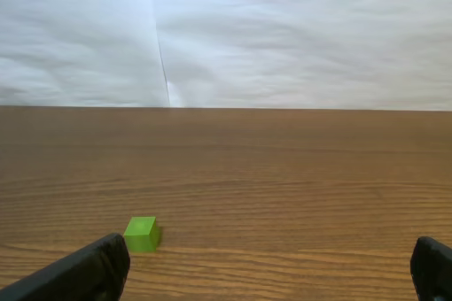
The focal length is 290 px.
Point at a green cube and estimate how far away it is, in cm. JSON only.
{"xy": [142, 234], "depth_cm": 29.2}
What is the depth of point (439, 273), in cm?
7.9
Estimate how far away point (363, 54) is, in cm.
55.4
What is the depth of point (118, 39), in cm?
55.5
